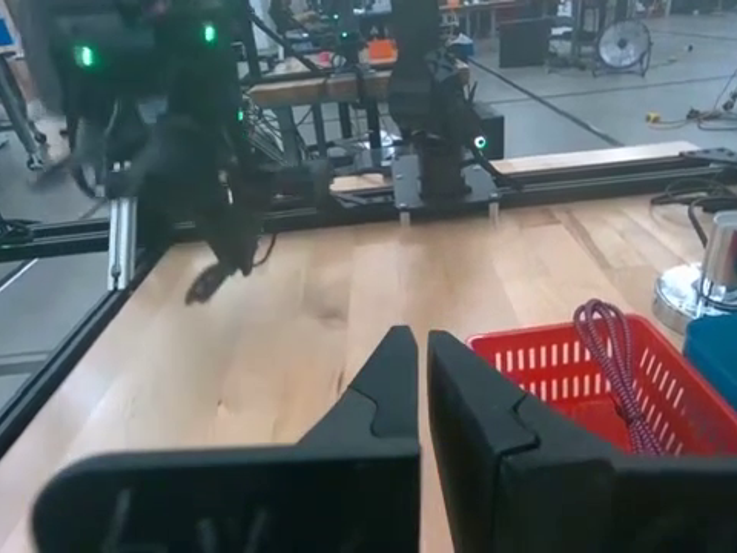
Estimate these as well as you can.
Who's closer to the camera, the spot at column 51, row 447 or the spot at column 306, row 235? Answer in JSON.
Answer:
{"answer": "spot at column 51, row 447"}
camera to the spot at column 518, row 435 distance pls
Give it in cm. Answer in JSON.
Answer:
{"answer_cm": 6.3}
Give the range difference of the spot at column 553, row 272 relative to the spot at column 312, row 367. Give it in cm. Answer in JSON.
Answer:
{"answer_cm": 7.8}
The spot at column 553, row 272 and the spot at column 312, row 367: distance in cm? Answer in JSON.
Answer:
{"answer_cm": 24.4}
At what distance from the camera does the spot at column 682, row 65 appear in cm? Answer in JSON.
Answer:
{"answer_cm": 457.3}
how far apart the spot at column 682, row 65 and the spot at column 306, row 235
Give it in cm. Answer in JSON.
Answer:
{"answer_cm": 538.0}
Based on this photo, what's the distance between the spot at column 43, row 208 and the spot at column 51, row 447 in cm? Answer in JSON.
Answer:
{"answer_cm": 354.6}
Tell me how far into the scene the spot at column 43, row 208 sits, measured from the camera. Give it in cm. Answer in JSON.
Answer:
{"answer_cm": 329.6}
